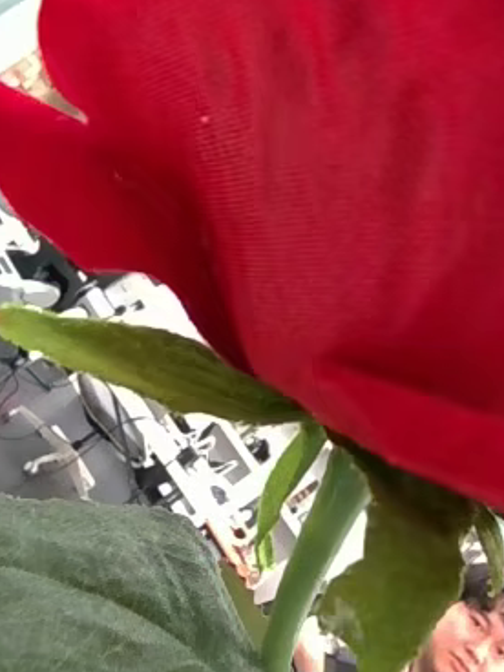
**Question:** I'm checking: the surface at [10, 475] further than 2 meters from the camera?
**Answer:** Yes

**Question:** Which one is more distant from the lens: the surface at [114, 472] or the surface at [157, 439]?
**Answer:** surface at [114, 472]

**Question:** Depth estimate for the surface at [75, 307], please. [m] A rough figure will do. Number only.
**Answer:** 2.1

**Question:** How far does the surface at [114, 472] sit from the surface at [50, 260], in m? A rough figure will do. Number only.
**Answer:** 2.4

**Question:** What's the distance from my viewpoint to the surface at [50, 260], in m? A rough figure will do. Number only.
**Answer:** 2.2

**Question:** Need depth of the surface at [181, 466] from the camera. [m] A rough figure will do. Number only.
**Answer:** 2.8

